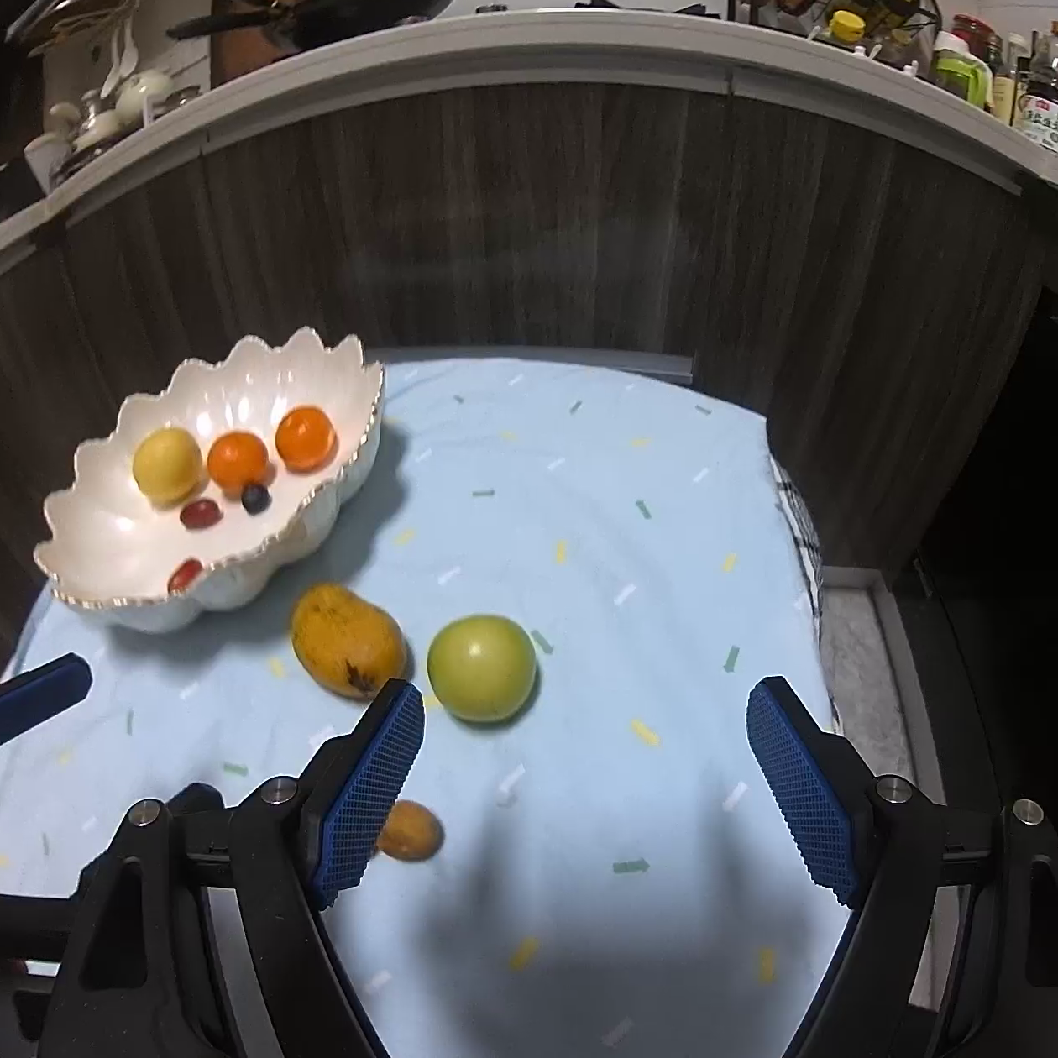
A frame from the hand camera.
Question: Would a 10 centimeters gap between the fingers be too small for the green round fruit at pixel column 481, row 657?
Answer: no

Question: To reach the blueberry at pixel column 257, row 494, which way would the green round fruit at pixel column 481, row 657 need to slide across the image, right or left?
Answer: left

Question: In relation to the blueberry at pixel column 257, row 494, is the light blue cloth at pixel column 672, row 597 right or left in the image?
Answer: right

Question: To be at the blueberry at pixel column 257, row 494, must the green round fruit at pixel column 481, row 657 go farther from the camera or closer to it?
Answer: farther

